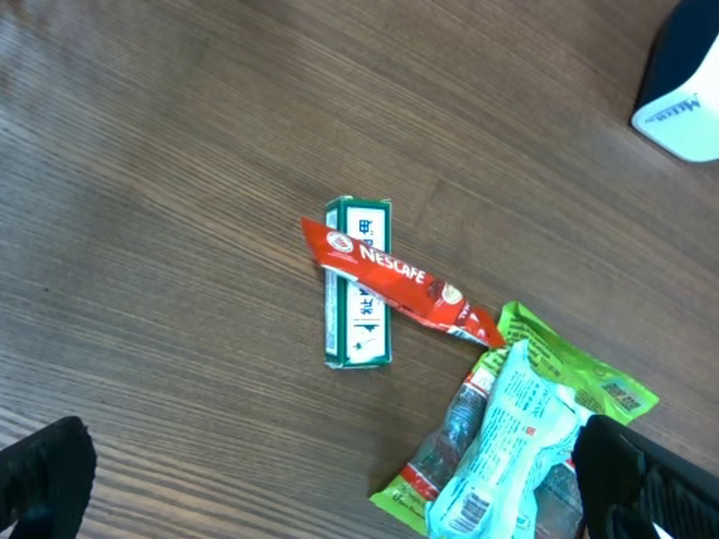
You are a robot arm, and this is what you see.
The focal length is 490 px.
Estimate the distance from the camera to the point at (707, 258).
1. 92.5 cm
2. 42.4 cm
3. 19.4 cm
2. 42.4 cm
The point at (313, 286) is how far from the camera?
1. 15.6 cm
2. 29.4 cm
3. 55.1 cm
2. 29.4 cm
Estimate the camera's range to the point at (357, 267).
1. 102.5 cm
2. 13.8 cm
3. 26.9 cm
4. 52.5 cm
3. 26.9 cm
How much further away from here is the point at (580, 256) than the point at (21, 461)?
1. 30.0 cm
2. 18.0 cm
1. 30.0 cm
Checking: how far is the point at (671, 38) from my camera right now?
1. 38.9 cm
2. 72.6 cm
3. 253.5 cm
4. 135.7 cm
1. 38.9 cm
